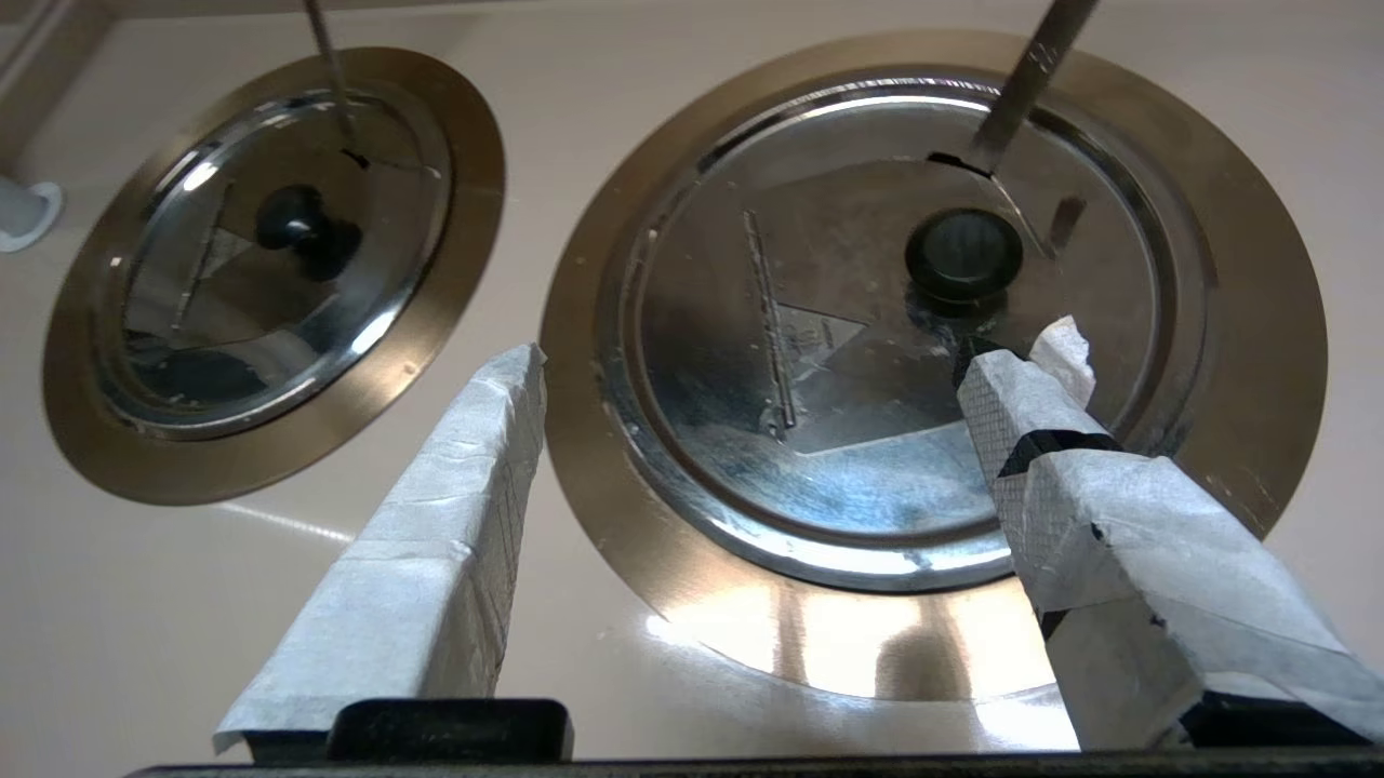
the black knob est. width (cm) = 4.4
